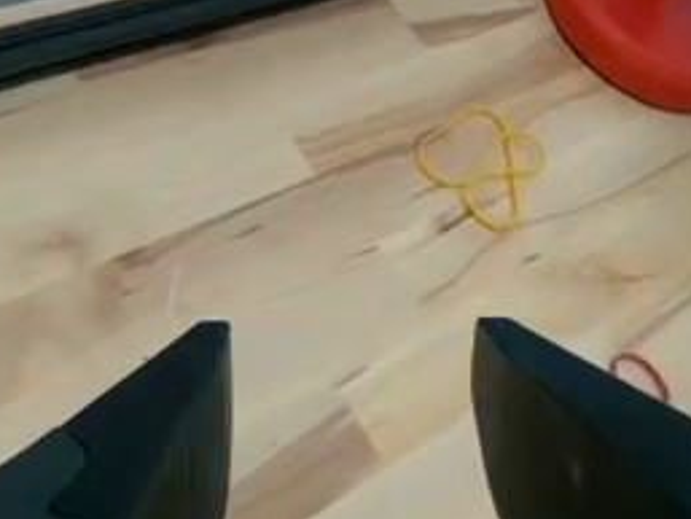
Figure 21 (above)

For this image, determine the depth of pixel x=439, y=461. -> About 380 millimeters.
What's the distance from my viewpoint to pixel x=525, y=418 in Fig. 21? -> The camera is 91 millimeters from pixel x=525, y=418 in Fig. 21.
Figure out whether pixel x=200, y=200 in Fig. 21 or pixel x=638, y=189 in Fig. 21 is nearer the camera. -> Closer: pixel x=200, y=200 in Fig. 21
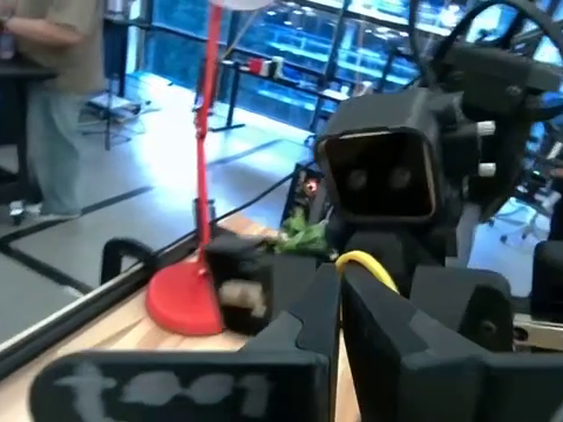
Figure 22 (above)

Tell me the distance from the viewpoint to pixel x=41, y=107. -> 1921 millimeters.
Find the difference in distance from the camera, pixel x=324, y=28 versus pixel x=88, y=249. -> Roughly 2340 millimeters.
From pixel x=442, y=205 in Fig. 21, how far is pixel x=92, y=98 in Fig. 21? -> Estimated: 182 millimeters.
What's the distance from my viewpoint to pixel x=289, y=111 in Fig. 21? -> Roughly 440 millimeters from the viewpoint.
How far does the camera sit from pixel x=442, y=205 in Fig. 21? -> Its depth is about 451 millimeters.
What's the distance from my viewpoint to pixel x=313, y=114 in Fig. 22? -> That's 5210 millimeters.
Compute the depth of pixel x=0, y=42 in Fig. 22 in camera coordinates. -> It's 1716 millimeters away.
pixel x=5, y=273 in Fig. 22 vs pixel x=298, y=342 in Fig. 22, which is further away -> Pixel x=5, y=273 in Fig. 22, it's more distant.
